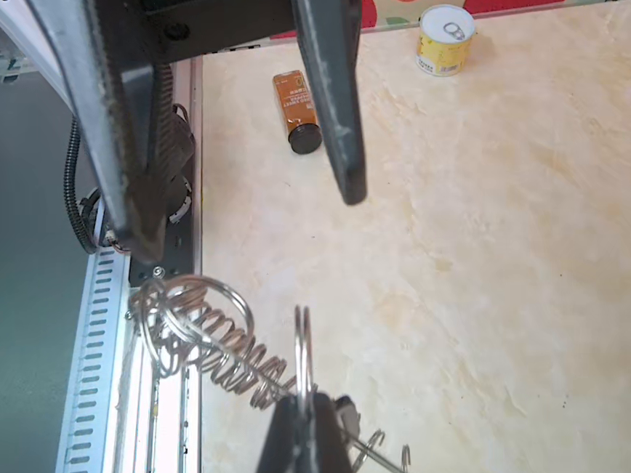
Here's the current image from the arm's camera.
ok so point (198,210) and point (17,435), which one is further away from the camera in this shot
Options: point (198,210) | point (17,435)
point (198,210)

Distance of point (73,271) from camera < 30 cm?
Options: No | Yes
No

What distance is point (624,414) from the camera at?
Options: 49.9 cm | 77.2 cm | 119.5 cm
49.9 cm

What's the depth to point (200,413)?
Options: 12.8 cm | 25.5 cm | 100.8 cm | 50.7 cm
50.7 cm

